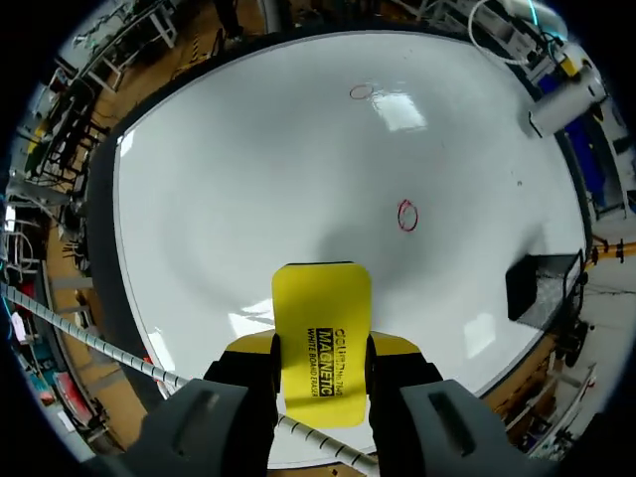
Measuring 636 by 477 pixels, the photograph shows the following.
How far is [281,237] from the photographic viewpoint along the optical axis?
0.187 meters

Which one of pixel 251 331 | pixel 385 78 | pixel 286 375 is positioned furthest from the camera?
pixel 385 78

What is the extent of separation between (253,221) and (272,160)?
6.3 centimetres

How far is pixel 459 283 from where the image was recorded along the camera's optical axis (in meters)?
0.185

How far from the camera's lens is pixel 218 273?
184 millimetres

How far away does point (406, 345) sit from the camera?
81mm

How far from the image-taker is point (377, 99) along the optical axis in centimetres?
19.8

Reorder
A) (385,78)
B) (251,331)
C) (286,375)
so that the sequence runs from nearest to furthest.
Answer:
(286,375) → (251,331) → (385,78)

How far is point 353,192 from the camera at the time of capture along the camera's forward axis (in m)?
0.191

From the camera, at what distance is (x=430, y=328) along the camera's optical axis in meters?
0.182

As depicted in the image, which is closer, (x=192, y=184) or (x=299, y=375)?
(x=299, y=375)

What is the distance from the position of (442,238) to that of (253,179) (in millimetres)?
198

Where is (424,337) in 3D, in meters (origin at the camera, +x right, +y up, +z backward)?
(0.104, -0.096, -0.181)

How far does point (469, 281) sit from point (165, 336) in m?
0.353

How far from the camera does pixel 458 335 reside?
18.1cm

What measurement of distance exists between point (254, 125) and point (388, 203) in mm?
165

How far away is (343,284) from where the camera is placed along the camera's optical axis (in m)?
0.093

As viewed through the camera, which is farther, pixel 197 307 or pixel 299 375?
pixel 197 307

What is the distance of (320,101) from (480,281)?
272 mm

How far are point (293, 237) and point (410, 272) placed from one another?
0.377 ft

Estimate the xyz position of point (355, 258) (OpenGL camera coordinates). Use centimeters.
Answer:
(2.9, -1.4, -18.6)

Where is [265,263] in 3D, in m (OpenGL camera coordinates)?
(-0.052, -0.019, -0.185)
